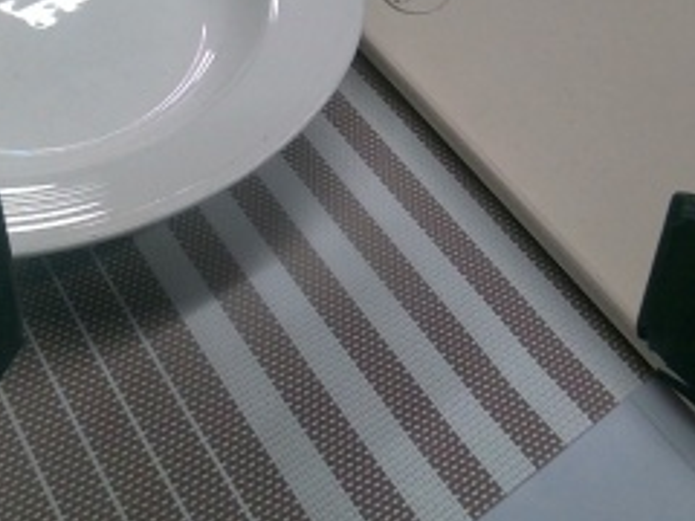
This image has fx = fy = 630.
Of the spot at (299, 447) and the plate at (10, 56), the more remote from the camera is the plate at (10, 56).
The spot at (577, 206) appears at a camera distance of 8 inches.
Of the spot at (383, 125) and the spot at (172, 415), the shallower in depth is the spot at (172, 415).
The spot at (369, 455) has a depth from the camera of 7 inches.
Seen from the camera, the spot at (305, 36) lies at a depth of 8 inches.
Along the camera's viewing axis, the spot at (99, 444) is 6 inches out.
